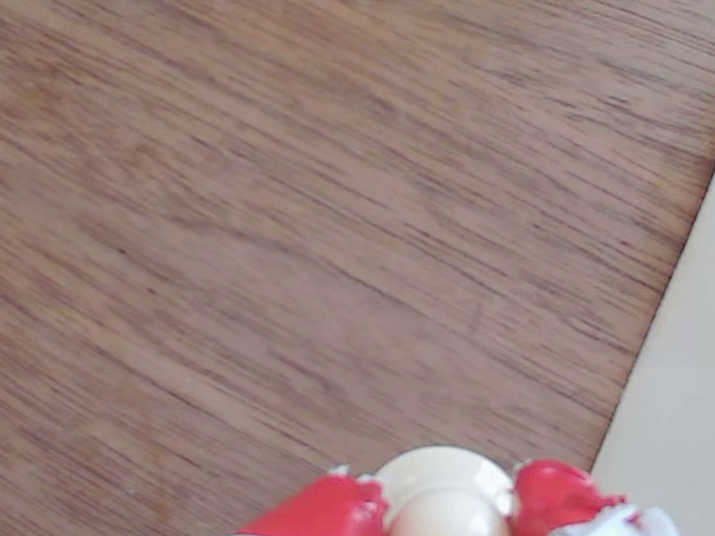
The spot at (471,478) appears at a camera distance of 12.2 cm.
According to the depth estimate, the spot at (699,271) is 13.0 cm from the camera.
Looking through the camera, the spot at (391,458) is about 13.0 cm away.
